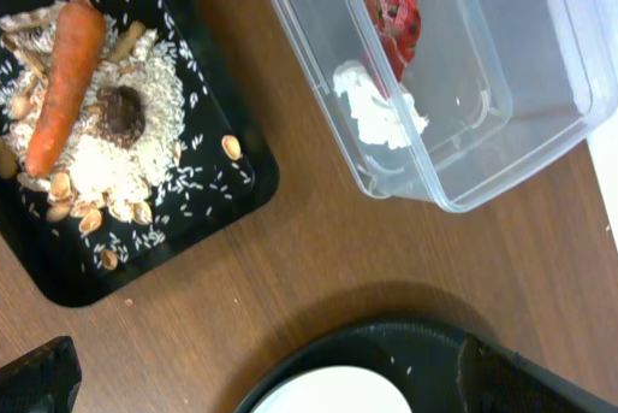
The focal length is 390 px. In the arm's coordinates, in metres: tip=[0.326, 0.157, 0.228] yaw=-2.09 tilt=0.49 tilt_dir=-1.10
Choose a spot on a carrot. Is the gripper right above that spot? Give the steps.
Carrot: pixel (79, 36)
Spot straight below the gripper: (191, 245)
Offset right in the picture ≈ -0.076 m
Offset up in the picture ≈ 0.144 m
Picture right, in the arm's axes = (cos(yaw), sin(yaw)) = (cos(-2.09), sin(-2.09)) = (-0.496, -0.868)
Picture up, in the arm's axes = (-sin(yaw), cos(yaw)) = (0.868, -0.496)
Move = offset right · picture right + offset up · picture up = -0.076 · (-0.496, -0.868) + 0.144 · (0.868, -0.496) = (0.163, -0.005) m
New position = tip + move = (0.326, 0.157) + (0.163, -0.005) = (0.489, 0.152) m
Length of the move = √(0.163² + (-0.005)²) = 0.163 m
Lined up (within 0.02 m)? 0.163 ≥ 0.02, so no
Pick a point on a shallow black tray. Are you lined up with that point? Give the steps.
Shallow black tray: pixel (58, 258)
Spot straight below the gripper: (191, 245)
Offset right in the picture ≈ -0.097 m
Offset up in the picture ≈ -0.009 m
Picture right, in the arm's axes = (cos(yaw), sin(yaw)) = (cos(-2.09), sin(-2.09)) = (-0.496, -0.868)
Picture up, in the arm's axes = (-sin(yaw), cos(yaw)) = (0.868, -0.496)
Move = offset right · picture right + offset up · picture up = -0.097 · (-0.496, -0.868) + (-0.009) · (0.868, -0.496) = (0.040, 0.089) m
New position = tip + move = (0.326, 0.157) + (0.040, 0.089) = (0.366, 0.246) m
Length of the move = √(0.040² + 0.089²) = 0.098 m
Lined up (within 0.02 m)? 0.098 ≥ 0.02, so no
